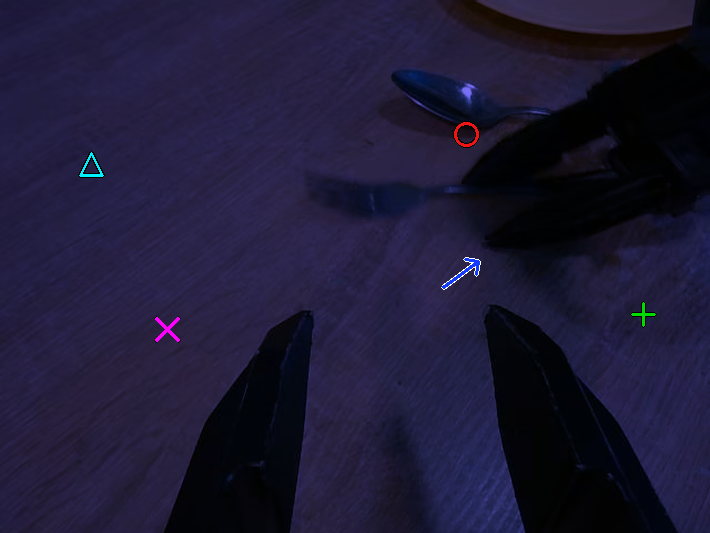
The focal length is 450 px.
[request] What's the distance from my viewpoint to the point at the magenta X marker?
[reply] 0.189 metres
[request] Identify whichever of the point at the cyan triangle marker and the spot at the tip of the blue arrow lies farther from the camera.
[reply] The point at the cyan triangle marker
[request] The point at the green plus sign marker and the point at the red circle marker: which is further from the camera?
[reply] The point at the red circle marker
